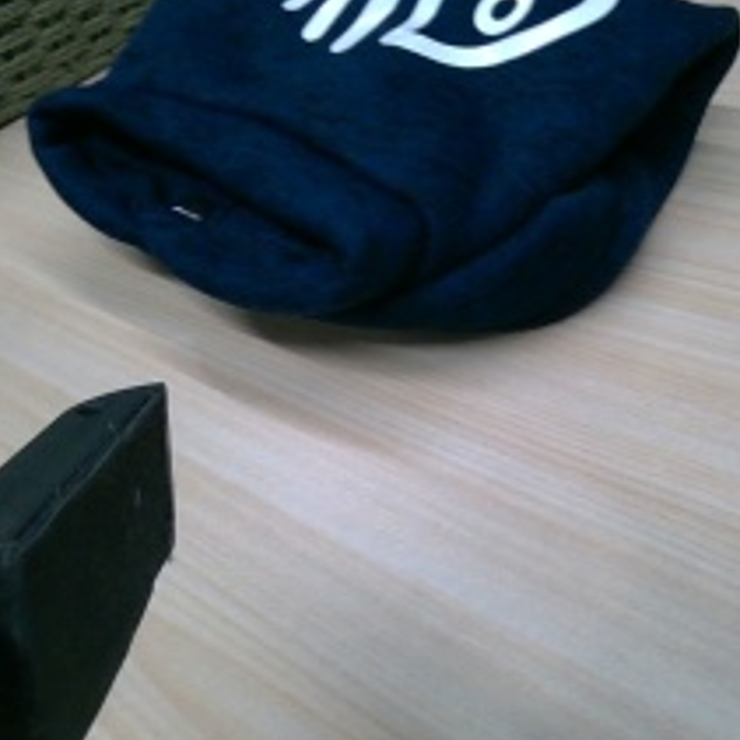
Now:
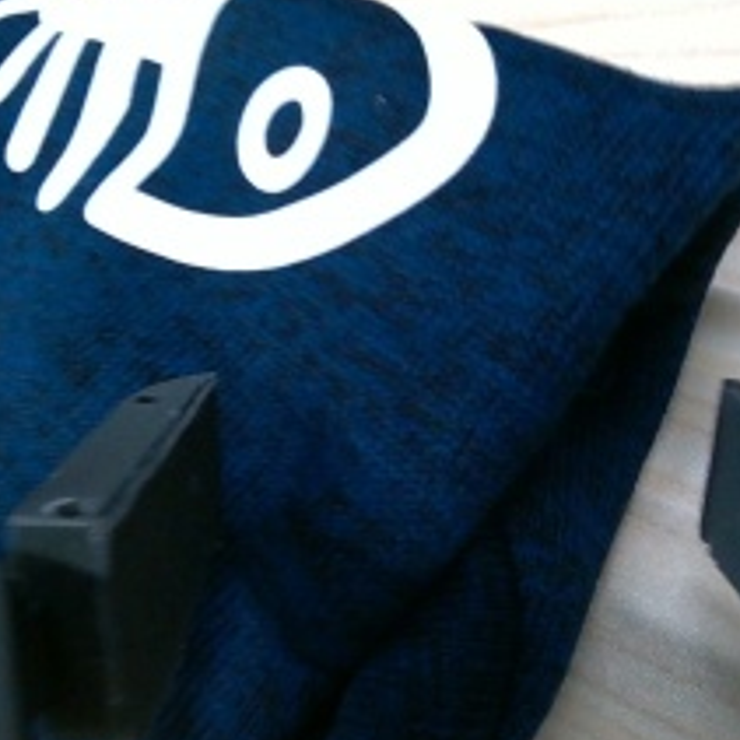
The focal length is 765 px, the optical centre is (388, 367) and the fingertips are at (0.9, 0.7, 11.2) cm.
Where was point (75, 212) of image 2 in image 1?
[366, 46]
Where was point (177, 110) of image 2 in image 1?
[435, 3]
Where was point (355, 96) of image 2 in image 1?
out of view
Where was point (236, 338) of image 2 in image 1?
[475, 90]
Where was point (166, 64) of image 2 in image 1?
out of view
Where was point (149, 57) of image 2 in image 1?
out of view
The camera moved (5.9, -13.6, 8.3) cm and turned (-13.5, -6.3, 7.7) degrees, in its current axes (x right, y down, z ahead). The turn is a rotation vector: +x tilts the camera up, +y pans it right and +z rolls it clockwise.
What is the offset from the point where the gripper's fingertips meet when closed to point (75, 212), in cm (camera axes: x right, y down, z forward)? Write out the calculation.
Match in image 1: (366, 46)
Lens distortion: small
Corrected for the turn = (366, 46) rotated by (13.5, 6.3, -7.7) degrees = (391, -193)
Parallax in y = -193 − 212 = -405 px
Pixels from centre = -193 − 367 = -560 px
Depth = (focal length × move down − pixels from centre × move ahead) ÷ parallax = (765 × (-13.6) − (-560) × 8.3) ÷ (-405) = (-10404 − (-4648)) ÷ (-405) = -5756 ÷ (-405) = 14.2 cm
Right of the camera = (x − centre x) × depth ÷ focal length = (75 − 388) × 14.2 ÷ 765 = -5.8 cm
Down from the camera = (y − centre y) × depth ÷ focal length = (212 − 367) × 14.2 ÷ 765 = -2.9 cm
From the fingertips = (right, down, depth) − fingertips = (-5.8, -2.9, 14.2) − (0.9, 0.7, 11.2) = (-6.7, -3.6, 3.0) cm
Between the fingers? no
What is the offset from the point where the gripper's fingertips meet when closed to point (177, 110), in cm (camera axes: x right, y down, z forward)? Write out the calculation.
Match in image 1: (435, 3)
Lens distortion: small
Corrected for the turn = (435, 3) rotated by (13.5, 6.3, -7.7) degrees = (463, -267)
Parallax in y = -267 − 110 = -377 px
Pixels from centre = -267 − 367 = -634 px
Depth = (focal length × move down − pixels from centre × move ahead) ÷ parallax = (765 × (-13.6) − (-634) × 8.3) ÷ (-377) = (-10404 − (-5262.2)) ÷ (-377) = -5141.8 ÷ (-377) = 13.6 cm
Right of the camera = (x − centre x) × depth ÷ focal length = (177 − 388) × 13.6 ÷ 765 = -3.8 cm
Down from the camera = (y − centre y) × depth ÷ focal length = (110 − 367) × 13.6 ÷ 765 = -4.6 cm
From the fingertips = (right, down, depth) − fingertips = (-3.8, -4.6, 13.6) − (0.9, 0.7, 11.2) = (-4.7, -5.3, 2.4) cm
Between the fingers? no
